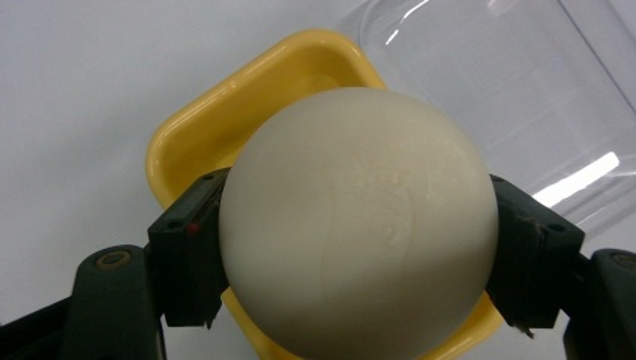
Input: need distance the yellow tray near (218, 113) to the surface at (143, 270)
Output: Roughly 2.8in.
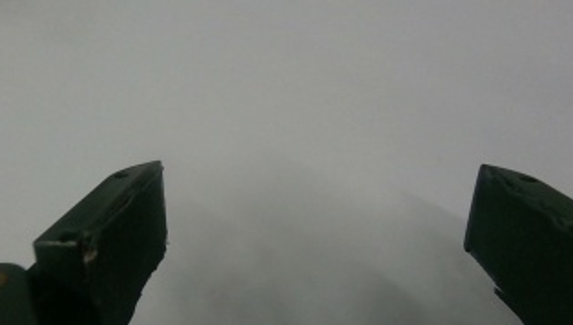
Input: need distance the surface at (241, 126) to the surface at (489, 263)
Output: Roughly 4.6in.
